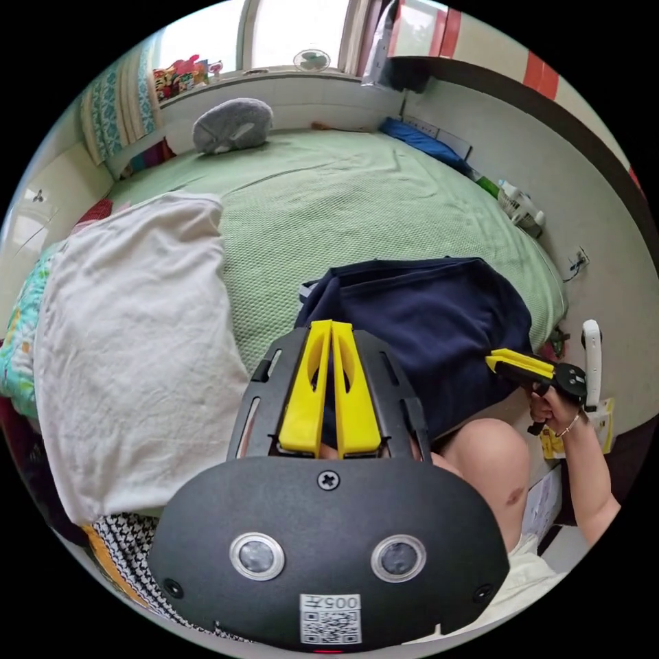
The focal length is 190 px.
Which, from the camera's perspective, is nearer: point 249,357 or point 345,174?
point 249,357

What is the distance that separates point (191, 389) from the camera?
14.4 centimetres

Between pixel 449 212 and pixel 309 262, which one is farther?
pixel 449 212

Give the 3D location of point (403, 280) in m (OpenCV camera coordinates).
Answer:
(0.127, -0.096, 0.321)

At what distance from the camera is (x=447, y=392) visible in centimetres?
26.2

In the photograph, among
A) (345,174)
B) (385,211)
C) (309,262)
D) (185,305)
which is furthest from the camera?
(345,174)

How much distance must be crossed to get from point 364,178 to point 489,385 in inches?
25.73

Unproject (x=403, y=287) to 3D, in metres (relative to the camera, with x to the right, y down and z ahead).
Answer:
(0.124, -0.081, 0.318)

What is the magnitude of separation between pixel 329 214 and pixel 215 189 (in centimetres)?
39.8

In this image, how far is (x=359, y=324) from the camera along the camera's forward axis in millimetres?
283

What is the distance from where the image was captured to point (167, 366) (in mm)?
137

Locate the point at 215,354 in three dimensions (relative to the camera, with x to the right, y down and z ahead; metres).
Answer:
(-0.113, 0.019, 0.166)

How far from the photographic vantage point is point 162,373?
133 millimetres

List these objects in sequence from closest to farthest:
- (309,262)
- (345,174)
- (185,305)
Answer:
(185,305), (309,262), (345,174)

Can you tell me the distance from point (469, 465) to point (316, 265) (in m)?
0.411

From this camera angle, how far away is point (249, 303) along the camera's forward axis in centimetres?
29.1

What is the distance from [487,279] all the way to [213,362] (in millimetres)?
464

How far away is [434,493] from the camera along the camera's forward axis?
0.137 ft

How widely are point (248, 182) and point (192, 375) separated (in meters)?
0.598

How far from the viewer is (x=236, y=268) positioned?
0.314 m

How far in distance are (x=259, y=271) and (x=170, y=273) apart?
16.3 cm

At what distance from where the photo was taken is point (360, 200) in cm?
43.6

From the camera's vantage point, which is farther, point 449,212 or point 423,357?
point 449,212
